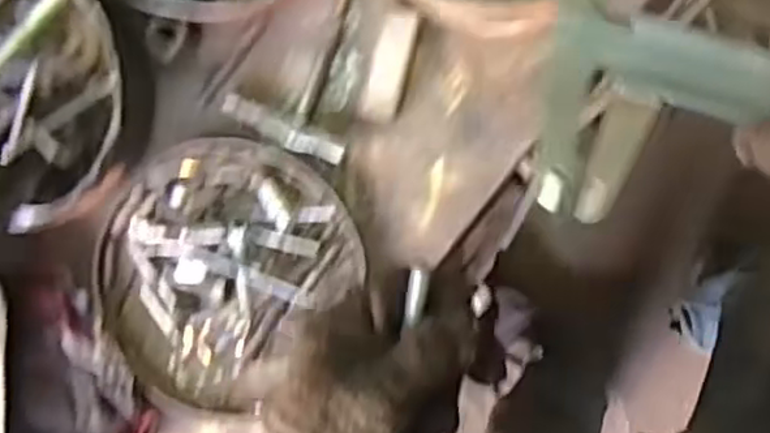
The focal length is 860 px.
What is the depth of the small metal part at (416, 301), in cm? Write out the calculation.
Edges: (420, 267), (412, 326)
Actual size ≈ 2.9 cm
Size in pixels = √((420 - 412)² + (326 - 267)²) = 60 px
Depth = focal length × actual size / size in pixels = 860 × 2.9 / 60 = 41.6 cm
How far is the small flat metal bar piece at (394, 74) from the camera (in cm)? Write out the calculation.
Edges: (405, 10), (376, 123)
Actual size ≈ 8.6 cm
Size in pixels = √((405 - 376)² + (123 - 10)²) = 117 px
Depth = focal length × actual size / size in pixels = 860 × 8.6 / 117 = 63.2 cm
